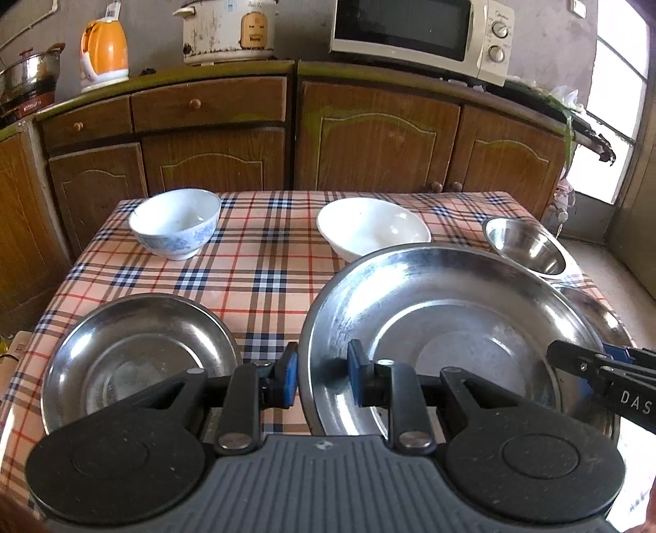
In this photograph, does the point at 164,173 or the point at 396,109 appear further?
the point at 164,173

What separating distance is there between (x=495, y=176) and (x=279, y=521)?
85.7cm

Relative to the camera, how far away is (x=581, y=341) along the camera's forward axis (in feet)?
0.523

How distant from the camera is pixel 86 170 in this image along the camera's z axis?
24.15 inches

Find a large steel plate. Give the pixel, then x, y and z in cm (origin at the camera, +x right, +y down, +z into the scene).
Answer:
[451,328], at (8.5, 3.3, 19.6)

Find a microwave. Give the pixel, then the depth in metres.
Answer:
(417, 32), 0.527 metres

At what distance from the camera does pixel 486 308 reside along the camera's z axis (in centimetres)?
20.5

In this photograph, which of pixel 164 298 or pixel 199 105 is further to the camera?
pixel 199 105

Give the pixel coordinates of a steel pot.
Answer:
[29,74]

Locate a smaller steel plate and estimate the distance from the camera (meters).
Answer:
[139, 361], 0.264 meters

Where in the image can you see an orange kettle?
(104, 51)

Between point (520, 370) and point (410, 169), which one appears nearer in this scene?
point (520, 370)

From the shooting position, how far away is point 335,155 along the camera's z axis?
0.666 m

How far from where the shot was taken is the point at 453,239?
0.486 m

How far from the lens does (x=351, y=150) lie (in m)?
0.660

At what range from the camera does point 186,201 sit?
1.345ft

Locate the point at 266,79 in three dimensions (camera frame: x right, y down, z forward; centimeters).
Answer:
(-12.4, -41.6, 52.8)

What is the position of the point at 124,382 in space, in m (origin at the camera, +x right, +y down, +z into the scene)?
(-0.201, 0.102, 0.244)

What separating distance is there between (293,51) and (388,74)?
53.7 cm

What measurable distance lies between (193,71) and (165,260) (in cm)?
45.3

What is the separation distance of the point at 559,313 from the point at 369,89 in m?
0.590

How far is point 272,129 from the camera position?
62.4cm

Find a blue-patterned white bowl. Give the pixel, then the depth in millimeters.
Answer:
[176, 221], 408 millimeters
